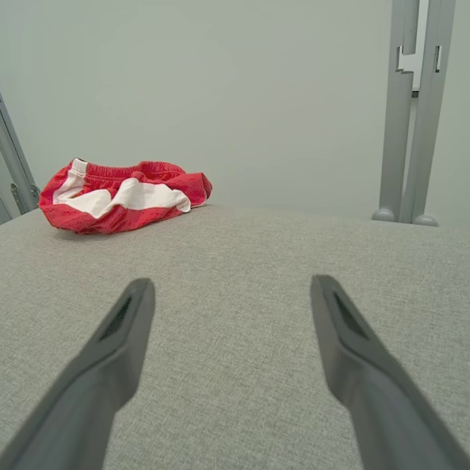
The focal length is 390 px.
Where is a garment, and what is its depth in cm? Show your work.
Location: (124, 196)
Edges: (40, 195), (205, 200)
Size in the image = sqrt((205 - 40)^2 + (200 - 195)^2) = 165 px
Physical size: about 20.6 cm
Distance = focal length * physical size / size in the image = 390 * 20.6 / 165 = 48.7 cm
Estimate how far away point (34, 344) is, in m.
0.307
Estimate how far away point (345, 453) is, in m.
0.196
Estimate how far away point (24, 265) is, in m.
0.428
